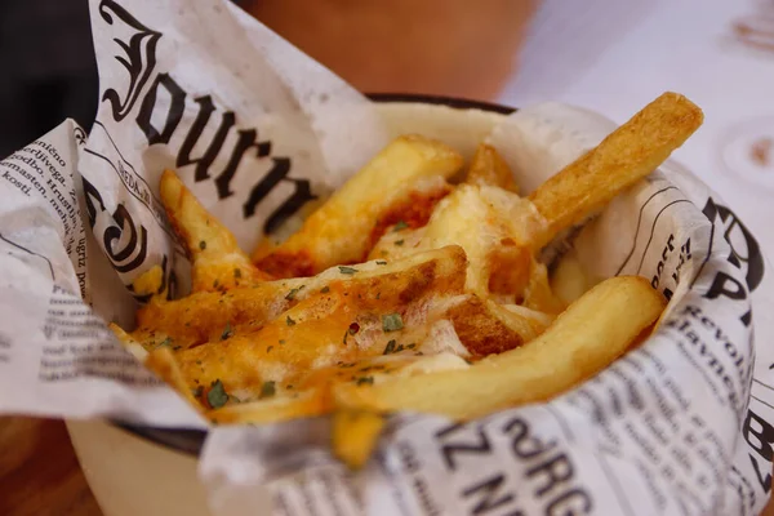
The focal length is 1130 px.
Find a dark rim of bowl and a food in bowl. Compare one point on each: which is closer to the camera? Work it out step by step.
Dark rim of bowl: at (196, 437), depth ≈ 19.0 cm
Food in bowl: at (406, 289), depth ≈ 23.5 cm
Depths: 19.0 < 23.5
Closer: dark rim of bowl
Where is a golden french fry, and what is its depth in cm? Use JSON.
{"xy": [287, 293], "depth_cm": 24.3}
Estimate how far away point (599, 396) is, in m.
0.194
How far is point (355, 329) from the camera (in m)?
0.231
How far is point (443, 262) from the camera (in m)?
0.236
